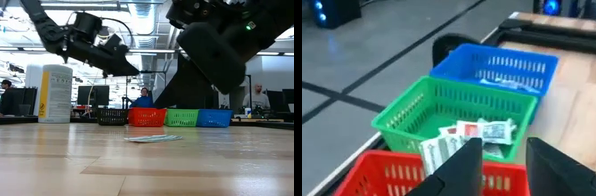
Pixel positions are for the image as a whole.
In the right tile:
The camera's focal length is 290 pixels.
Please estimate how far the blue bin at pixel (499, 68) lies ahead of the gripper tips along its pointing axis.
346 mm

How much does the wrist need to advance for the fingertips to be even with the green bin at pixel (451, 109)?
260 mm

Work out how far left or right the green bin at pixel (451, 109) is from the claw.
left: 48 mm

